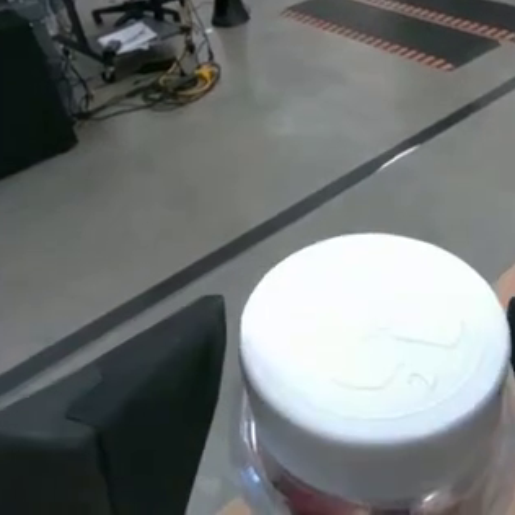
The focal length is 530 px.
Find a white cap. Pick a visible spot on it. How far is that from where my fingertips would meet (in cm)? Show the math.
Where the fingertips would meet: at (369, 318), depth ≈ 11.0 cm
White cap: at (375, 344), depth ≈ 9.1 cm
Ahead = object depth − fingertip depth = 9.1 − 11.0 = -1.9 cm
Right of the fingertips ≈ -0.1 cm
Down from the fingertips ≈ 0.1 cm
Total distance = √(ahead² + right² + down²) = √((-1.9)² + (-0.1)² + 0.1²) = 1.9 cm
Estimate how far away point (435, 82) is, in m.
2.534
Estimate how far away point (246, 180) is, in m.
2.027
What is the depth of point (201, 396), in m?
0.090
